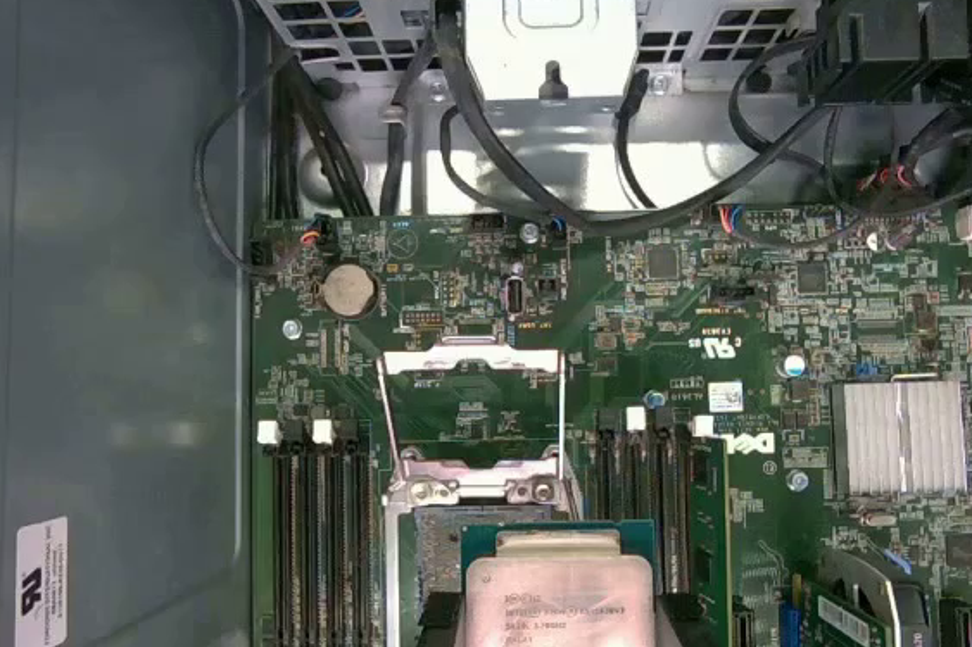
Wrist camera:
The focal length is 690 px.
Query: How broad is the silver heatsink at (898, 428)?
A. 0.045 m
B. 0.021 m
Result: A
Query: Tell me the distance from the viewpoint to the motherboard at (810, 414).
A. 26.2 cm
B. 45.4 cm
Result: A
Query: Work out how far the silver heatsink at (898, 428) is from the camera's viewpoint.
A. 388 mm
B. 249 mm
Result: B
